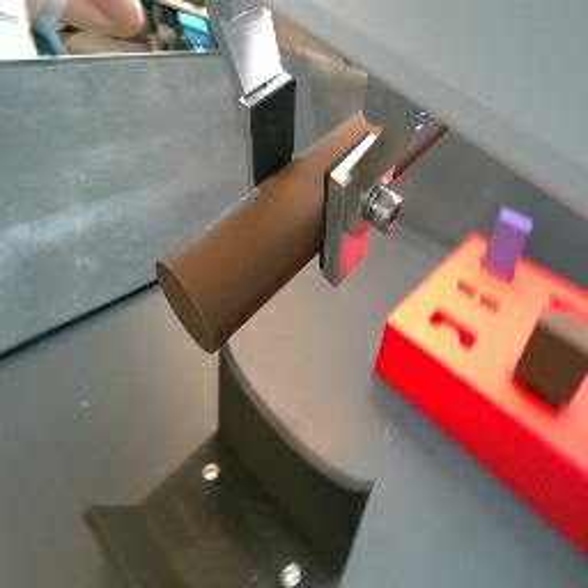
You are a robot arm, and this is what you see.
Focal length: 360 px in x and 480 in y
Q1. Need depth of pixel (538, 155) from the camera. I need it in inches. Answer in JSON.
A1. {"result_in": 2.4}

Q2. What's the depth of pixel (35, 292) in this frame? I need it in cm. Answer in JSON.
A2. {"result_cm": 32.5}

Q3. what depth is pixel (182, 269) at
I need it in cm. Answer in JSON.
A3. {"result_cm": 11.1}

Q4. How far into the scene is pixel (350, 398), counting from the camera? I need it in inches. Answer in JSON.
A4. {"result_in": 13.1}

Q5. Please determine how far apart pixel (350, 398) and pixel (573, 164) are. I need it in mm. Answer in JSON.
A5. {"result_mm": 288}

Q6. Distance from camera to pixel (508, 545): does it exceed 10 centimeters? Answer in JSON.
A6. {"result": true}

